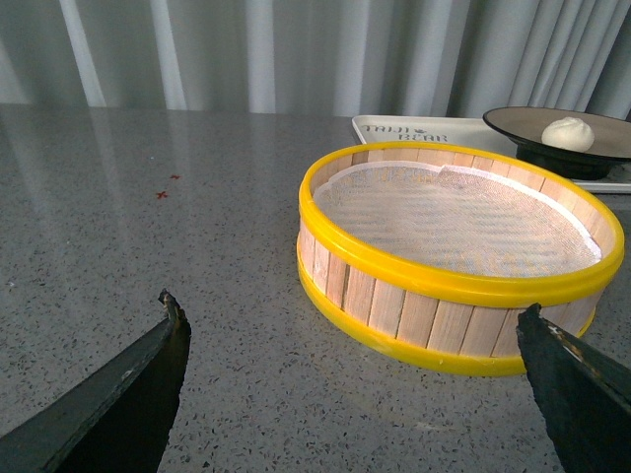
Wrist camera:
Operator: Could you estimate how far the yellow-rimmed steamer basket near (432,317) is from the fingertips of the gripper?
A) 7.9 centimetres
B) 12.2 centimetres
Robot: B)
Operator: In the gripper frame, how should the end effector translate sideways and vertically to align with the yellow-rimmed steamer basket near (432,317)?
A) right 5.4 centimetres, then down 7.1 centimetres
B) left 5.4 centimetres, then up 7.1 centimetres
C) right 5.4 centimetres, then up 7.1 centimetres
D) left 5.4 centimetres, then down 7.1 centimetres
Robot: A)
